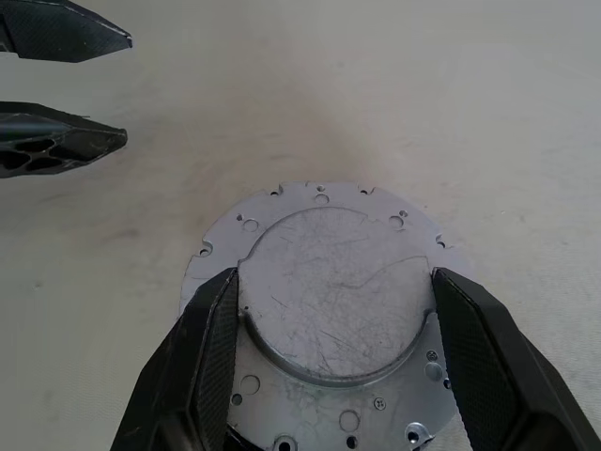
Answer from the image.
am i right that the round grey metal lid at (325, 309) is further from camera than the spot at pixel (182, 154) No
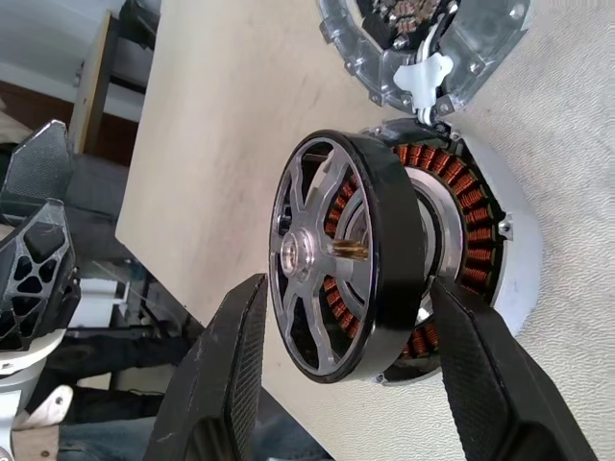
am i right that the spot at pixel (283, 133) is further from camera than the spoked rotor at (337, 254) Yes
